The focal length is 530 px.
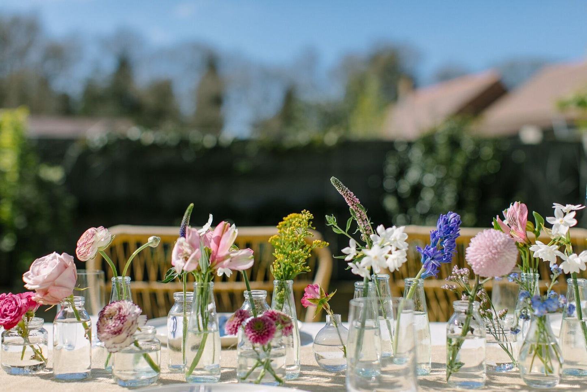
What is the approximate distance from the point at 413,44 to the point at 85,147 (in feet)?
73.0

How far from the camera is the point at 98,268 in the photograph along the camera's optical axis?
1665 millimetres

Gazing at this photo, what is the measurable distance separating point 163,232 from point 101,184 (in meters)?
3.23

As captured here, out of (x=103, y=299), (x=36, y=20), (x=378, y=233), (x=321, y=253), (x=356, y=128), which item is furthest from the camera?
(x=36, y=20)

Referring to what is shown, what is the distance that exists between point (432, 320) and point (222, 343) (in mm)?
1355

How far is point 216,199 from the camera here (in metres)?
4.96

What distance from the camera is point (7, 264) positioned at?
4.59 metres

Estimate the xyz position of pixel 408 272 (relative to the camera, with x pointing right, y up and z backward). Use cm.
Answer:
(43, -29, -200)

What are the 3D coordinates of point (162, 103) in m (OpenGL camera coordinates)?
(-5.18, 3.65, -21.11)

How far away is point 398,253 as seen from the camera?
0.80 meters

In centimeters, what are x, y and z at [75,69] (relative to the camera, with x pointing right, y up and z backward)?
(-808, 468, -1984)

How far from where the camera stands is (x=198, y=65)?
21953 mm

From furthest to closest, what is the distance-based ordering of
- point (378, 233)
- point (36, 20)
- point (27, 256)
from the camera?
point (36, 20) → point (27, 256) → point (378, 233)

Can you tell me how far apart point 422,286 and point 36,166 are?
430cm

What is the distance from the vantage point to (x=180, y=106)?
21.1m

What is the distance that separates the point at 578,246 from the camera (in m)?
1.92

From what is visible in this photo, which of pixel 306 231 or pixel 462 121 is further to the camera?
pixel 462 121

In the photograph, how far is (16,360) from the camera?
0.94 meters

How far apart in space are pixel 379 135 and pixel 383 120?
2.31 ft

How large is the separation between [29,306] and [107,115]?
70.1ft

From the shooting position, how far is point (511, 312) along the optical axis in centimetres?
114

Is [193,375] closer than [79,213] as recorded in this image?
Yes

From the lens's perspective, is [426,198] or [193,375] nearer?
[193,375]
